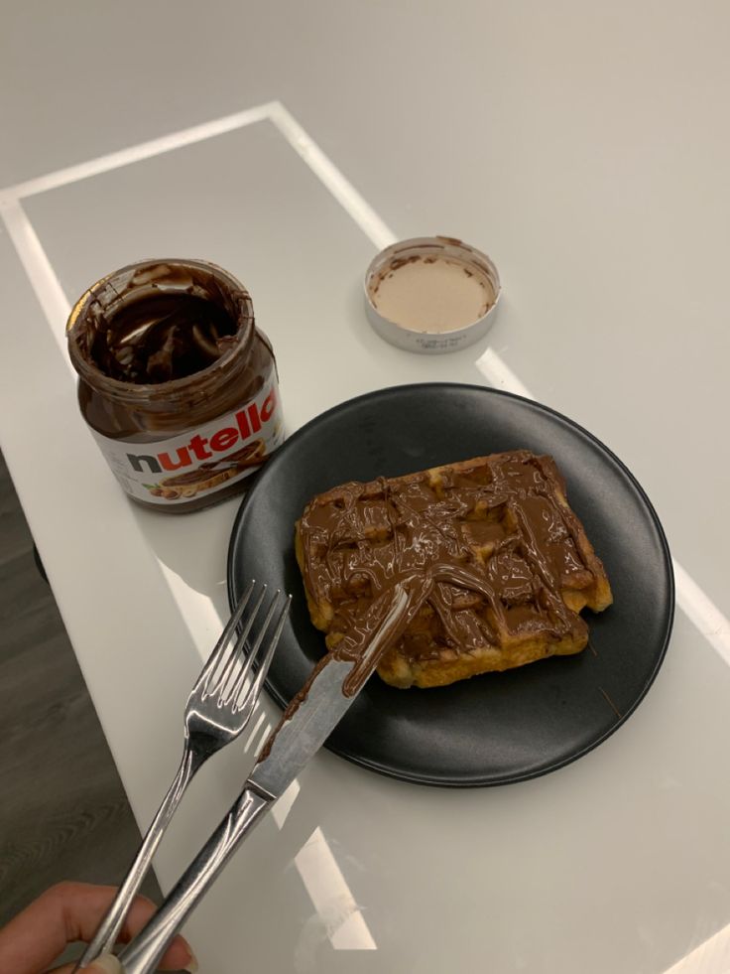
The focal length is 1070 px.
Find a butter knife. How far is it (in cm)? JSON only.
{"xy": [265, 785], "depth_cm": 40.4}
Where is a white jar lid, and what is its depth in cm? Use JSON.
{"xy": [431, 294], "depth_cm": 57.5}
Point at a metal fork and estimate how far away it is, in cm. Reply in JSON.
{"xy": [202, 737], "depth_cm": 42.3}
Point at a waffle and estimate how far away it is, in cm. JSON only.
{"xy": [462, 563], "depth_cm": 45.4}
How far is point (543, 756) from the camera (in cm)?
42.3
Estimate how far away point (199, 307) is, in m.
0.475
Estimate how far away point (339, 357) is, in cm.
57.2
